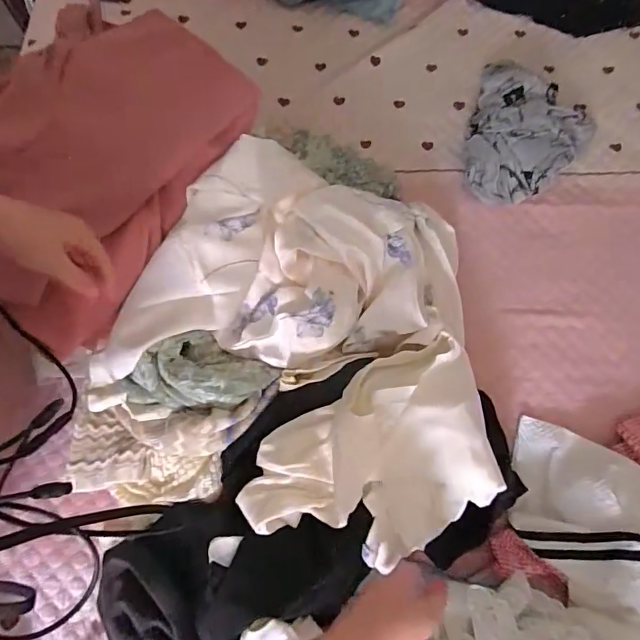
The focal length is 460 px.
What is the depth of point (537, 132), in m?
0.692
